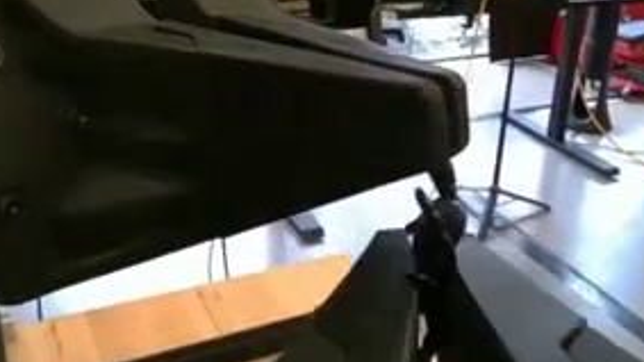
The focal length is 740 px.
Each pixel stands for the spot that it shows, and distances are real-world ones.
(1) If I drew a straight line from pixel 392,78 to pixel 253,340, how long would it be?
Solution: 59.1 centimeters
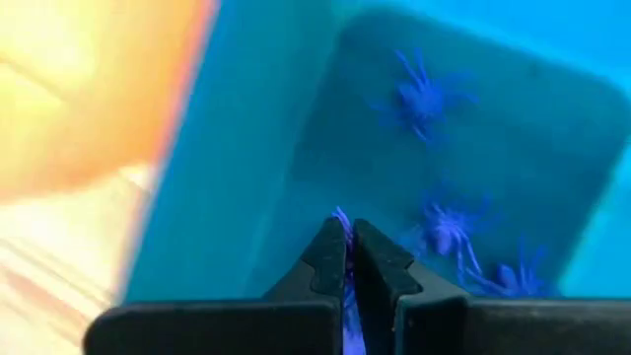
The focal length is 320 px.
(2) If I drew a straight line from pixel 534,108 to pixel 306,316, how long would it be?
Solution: 11.0 centimeters
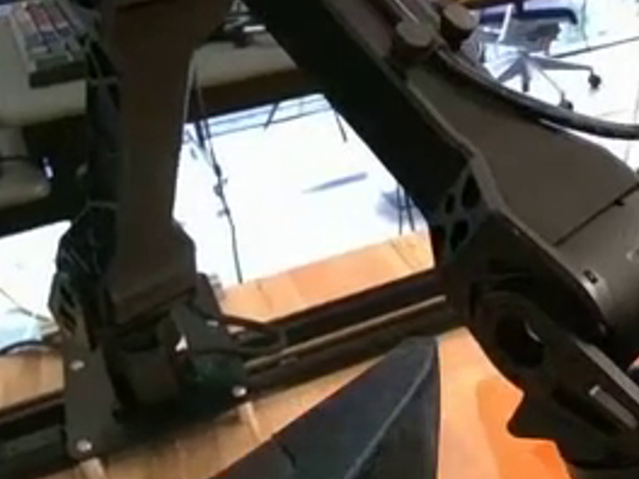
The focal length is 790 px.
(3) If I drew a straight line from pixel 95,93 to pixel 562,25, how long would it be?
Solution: 349.9 centimeters
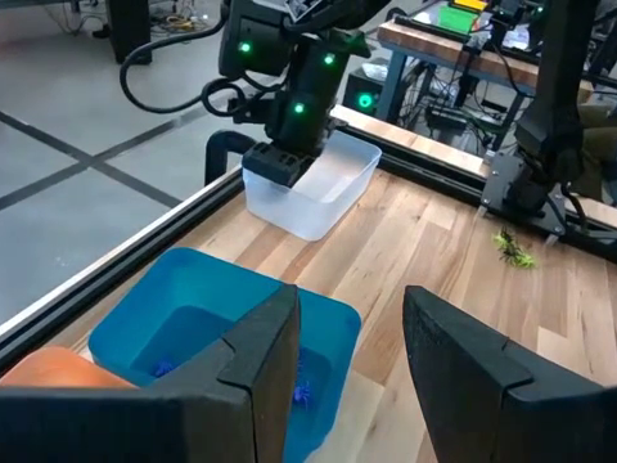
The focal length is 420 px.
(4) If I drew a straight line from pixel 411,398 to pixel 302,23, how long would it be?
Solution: 35.8 centimeters
